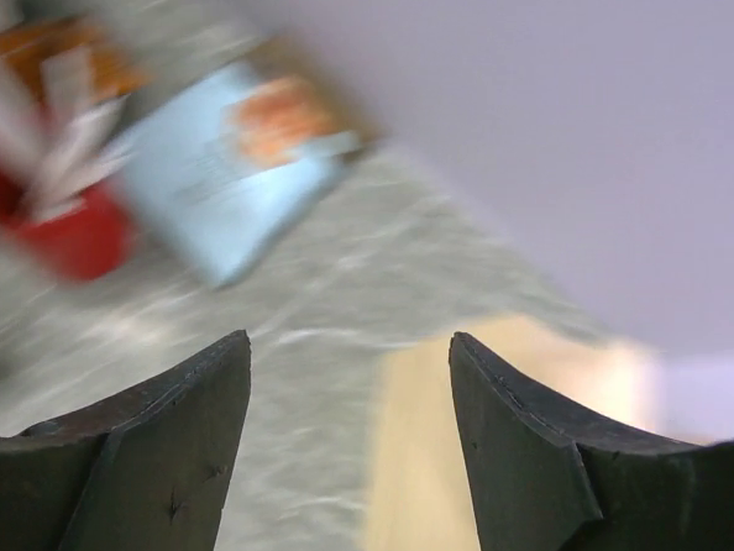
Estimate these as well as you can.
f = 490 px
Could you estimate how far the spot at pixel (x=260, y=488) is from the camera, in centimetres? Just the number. 49.8
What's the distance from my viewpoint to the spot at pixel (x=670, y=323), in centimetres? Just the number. 59.8
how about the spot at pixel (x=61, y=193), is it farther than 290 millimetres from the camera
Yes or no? Yes
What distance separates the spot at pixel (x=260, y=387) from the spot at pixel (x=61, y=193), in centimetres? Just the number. 26.5
